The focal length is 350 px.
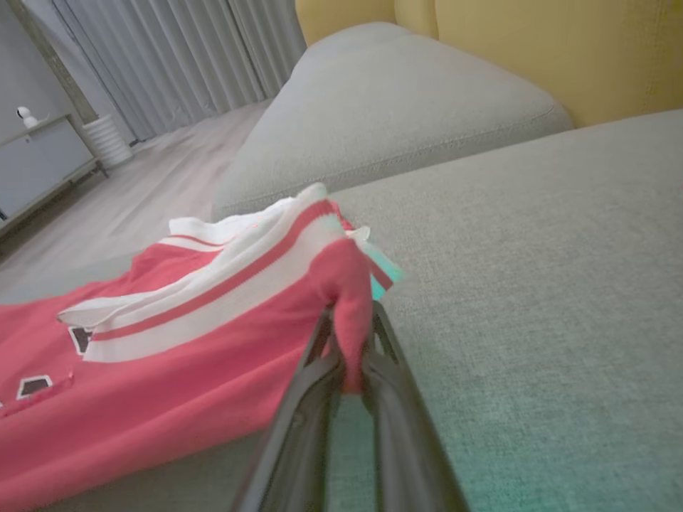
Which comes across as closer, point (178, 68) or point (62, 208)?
point (62, 208)

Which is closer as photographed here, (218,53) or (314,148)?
(314,148)

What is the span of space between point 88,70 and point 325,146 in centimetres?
364.7

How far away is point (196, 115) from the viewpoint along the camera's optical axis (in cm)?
345.6

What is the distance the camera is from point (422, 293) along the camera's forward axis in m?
0.181

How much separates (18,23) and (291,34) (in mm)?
1968

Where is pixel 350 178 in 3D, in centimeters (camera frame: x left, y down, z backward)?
(-1.2, -10.5, -49.2)

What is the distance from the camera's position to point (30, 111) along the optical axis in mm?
2446

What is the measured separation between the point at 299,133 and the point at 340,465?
0.551 metres

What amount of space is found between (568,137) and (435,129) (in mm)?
198

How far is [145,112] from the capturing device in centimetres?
342.2

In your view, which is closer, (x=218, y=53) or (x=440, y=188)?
(x=440, y=188)

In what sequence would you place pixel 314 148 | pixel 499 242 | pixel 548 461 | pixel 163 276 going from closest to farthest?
pixel 548 461 < pixel 499 242 < pixel 163 276 < pixel 314 148

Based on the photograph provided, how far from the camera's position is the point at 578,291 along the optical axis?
0.155 metres

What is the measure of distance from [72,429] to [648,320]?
0.235m

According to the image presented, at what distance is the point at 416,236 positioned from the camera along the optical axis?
0.740ft

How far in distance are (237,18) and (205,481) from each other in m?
3.657

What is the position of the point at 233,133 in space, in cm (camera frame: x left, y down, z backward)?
(76.9, -87.3, -260.1)

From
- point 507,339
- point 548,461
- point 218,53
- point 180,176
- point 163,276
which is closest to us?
point 548,461

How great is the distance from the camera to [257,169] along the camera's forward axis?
55.1 centimetres

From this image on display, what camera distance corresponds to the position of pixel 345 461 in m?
0.123

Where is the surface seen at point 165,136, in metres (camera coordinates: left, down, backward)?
(1.653, -1.116, -3.415)

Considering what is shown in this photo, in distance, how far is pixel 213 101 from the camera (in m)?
3.378
